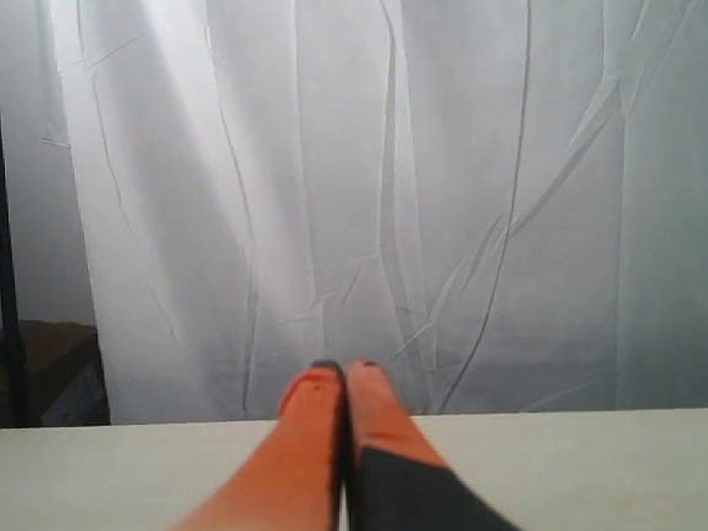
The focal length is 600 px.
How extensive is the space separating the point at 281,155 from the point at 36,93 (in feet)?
1.185

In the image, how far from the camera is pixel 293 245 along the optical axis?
811 millimetres

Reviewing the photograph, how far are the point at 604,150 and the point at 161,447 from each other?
65.4 cm

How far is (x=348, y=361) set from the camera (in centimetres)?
85.3

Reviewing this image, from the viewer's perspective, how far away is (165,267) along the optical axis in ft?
2.654

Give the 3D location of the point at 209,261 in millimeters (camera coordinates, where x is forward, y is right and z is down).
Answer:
(810, -196, -5)

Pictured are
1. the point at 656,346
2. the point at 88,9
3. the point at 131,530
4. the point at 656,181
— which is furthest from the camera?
the point at 656,346

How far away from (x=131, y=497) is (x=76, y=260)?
0.444 meters

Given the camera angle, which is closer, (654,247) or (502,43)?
(502,43)

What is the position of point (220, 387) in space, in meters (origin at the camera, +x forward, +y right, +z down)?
(0.849, -0.188, 0.171)

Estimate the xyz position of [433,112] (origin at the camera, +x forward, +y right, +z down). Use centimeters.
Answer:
(77.2, 10.3, -19.7)

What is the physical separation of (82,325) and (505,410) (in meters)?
0.685

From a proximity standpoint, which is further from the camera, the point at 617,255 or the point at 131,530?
the point at 617,255

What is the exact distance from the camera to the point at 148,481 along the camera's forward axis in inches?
24.26

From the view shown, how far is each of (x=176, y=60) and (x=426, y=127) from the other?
0.329 m

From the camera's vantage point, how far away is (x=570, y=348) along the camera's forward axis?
85.3cm

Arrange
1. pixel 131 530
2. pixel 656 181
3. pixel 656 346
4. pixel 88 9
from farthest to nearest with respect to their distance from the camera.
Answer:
pixel 656 346, pixel 656 181, pixel 88 9, pixel 131 530

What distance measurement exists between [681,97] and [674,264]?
219 millimetres

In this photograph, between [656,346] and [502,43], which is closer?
[502,43]

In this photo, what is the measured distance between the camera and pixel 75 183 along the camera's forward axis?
2.630ft

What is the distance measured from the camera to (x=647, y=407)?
87.2 centimetres

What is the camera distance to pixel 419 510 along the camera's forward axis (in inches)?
2.76

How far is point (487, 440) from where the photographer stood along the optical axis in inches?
26.69
